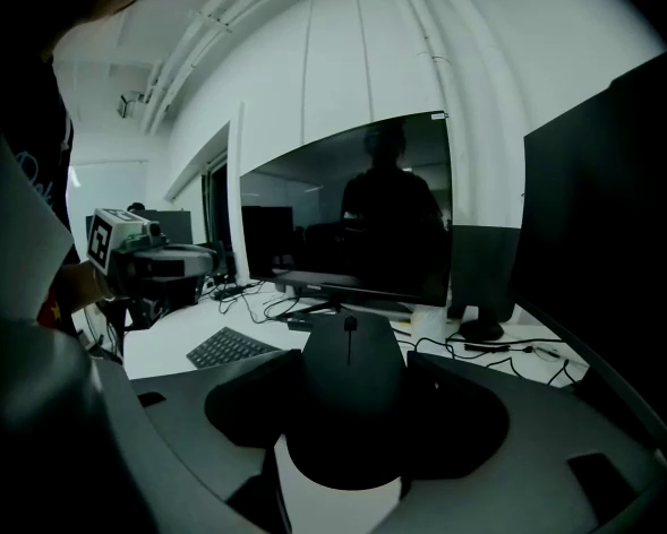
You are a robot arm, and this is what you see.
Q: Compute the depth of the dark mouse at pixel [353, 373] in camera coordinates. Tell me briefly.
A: 0.087 metres from the camera.
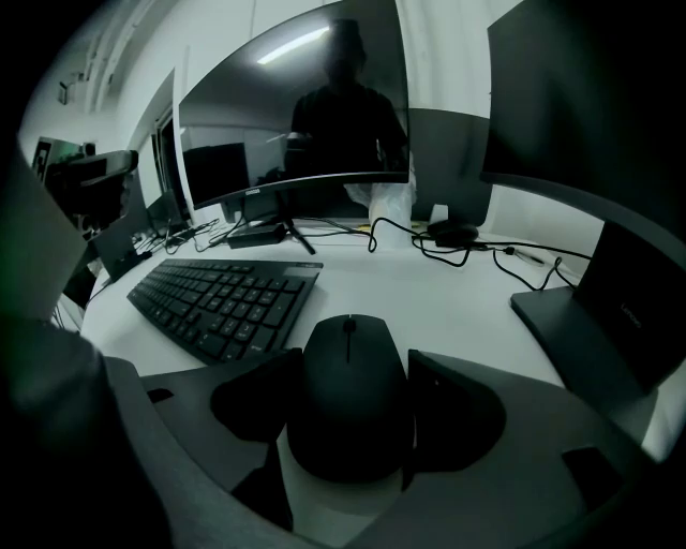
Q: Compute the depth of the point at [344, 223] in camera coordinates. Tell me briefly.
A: 0.381 metres from the camera.
